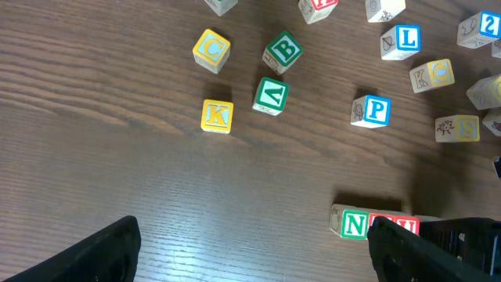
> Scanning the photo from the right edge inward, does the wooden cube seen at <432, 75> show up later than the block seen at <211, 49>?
no
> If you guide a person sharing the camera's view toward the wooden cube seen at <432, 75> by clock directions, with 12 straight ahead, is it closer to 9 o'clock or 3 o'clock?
3 o'clock
